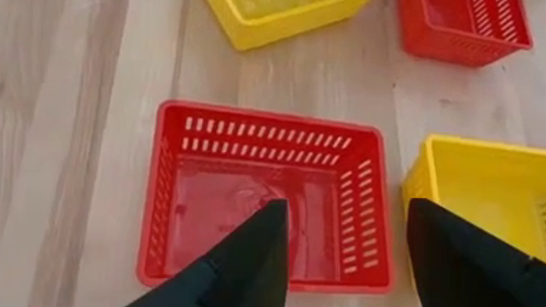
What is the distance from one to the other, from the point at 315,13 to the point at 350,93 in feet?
0.244

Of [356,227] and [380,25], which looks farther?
[380,25]

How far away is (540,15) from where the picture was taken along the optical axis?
0.506 meters

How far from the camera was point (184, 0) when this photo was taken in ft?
1.289

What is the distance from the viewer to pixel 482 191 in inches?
15.00

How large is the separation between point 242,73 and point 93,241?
6.54 inches

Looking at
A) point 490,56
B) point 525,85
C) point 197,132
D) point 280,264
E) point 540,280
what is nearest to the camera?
point 540,280

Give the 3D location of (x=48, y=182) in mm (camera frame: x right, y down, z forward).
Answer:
(-143, 19, 311)

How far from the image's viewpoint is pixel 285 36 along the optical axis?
1.283 ft

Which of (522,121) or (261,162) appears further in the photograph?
(522,121)

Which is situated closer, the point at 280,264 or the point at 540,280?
the point at 540,280

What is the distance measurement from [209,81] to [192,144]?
66 millimetres

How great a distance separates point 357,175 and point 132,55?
0.628ft

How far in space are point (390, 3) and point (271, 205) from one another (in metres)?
0.402

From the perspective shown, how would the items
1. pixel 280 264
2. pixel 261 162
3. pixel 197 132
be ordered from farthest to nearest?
pixel 261 162, pixel 197 132, pixel 280 264

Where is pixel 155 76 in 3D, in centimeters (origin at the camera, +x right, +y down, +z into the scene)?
(-8.8, -5.8, 35.9)

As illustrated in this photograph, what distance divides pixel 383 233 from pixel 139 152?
0.174 m

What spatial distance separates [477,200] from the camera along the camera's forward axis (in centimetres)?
37.8

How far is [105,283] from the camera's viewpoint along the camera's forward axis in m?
0.296

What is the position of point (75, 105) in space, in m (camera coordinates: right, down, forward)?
(-0.137, -0.034, 0.336)

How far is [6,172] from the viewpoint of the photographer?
308 millimetres

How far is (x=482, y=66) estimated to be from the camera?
44.3 centimetres

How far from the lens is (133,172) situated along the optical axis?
0.327m
